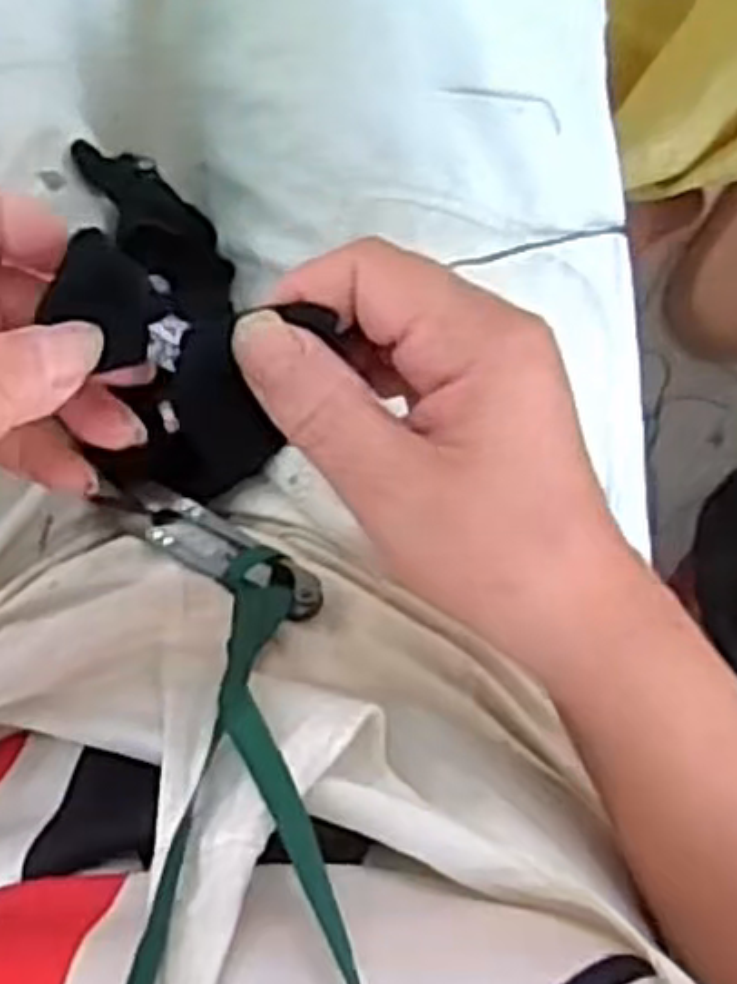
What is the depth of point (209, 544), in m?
0.434
